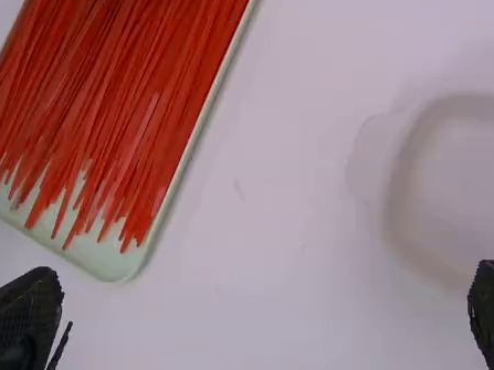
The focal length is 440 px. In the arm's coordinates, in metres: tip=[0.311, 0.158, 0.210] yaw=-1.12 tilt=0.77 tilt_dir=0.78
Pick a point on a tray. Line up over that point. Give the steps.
Tray: pixel (132, 271)
Where the gripper would land: (367, 260)
Error right in the image ≈ -0.197 m
Error up in the image ≈ -0.009 m
Image right, in the arm's axes = (cos(yaw), sin(yaw)) = (cos(-1.12), sin(-1.12)) = (0.436, -0.900)
Image up, in the arm's axes = (-sin(yaw), cos(yaw)) = (0.900, 0.436)
Move = error right × image right + error up × image up = -0.197 × (0.436, -0.900) + (-0.009) × (0.900, 0.436) = (-0.094, 0.173) m
New position = tip + move = (0.311, 0.158) + (-0.094, 0.173) = (0.217, 0.331) m
Distance to move = √((-0.094)² + 0.173²) = 0.197 m
Already lined up (within 0.02 m)? 0.197 ≥ 0.02, so no
